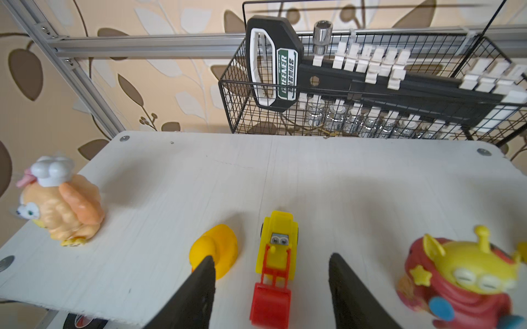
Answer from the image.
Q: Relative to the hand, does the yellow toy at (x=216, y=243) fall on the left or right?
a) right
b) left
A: b
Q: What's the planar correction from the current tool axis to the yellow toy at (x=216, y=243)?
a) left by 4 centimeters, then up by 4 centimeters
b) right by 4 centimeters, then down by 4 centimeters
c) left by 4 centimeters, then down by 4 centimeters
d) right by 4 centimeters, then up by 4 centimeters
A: c
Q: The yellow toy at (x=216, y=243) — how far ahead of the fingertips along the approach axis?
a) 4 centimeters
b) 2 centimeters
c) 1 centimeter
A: a
